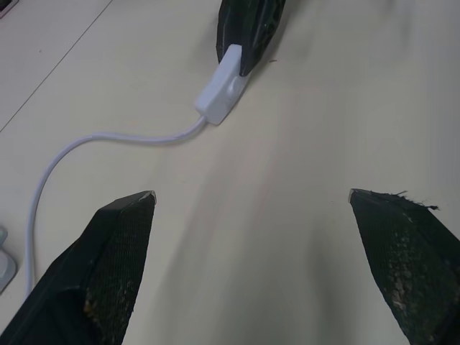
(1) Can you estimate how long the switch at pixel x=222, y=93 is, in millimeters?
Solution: 48 millimeters
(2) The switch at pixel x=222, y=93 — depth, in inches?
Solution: 7.9 inches
